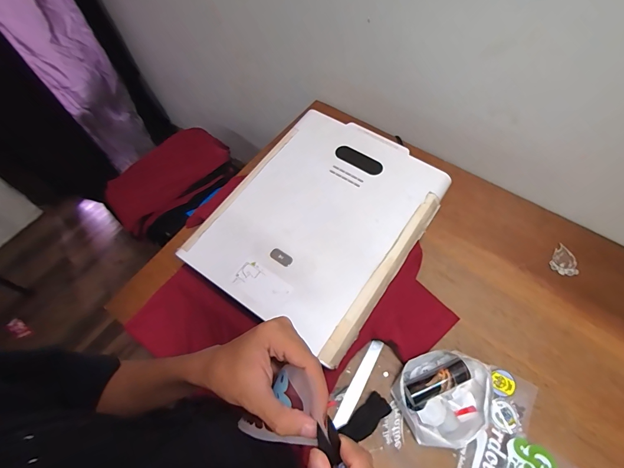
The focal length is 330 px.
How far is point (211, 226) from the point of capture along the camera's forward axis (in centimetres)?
72.7

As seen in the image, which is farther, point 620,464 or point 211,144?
point 211,144

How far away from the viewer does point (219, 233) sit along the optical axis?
715mm

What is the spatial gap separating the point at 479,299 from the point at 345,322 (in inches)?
15.66

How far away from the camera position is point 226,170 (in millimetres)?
1223

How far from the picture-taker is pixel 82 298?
1.633 metres

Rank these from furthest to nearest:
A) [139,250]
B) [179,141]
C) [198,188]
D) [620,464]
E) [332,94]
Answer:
[139,250] → [332,94] → [179,141] → [198,188] → [620,464]

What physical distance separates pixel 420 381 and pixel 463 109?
27.76 inches

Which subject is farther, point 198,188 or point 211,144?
point 211,144

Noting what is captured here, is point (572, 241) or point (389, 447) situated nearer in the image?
point (389, 447)

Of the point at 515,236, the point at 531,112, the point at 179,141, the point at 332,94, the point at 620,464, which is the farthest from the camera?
the point at 332,94

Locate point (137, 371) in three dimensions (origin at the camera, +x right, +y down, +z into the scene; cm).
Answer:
(-19.4, 15.3, 36.7)

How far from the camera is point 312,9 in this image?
1.104 metres

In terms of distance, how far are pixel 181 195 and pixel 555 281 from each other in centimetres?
115.8

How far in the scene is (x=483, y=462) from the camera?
25.77 inches

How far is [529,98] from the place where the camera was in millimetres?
781

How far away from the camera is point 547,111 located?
77.6 cm

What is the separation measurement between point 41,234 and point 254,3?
1.642 metres

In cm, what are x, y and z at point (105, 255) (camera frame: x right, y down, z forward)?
(-109.8, 11.4, 175.3)

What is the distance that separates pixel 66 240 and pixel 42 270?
18.8 centimetres

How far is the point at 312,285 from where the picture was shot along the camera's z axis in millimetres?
653

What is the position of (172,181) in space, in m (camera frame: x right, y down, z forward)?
(-0.560, -0.212, 1.325)

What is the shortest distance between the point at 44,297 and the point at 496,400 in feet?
6.446
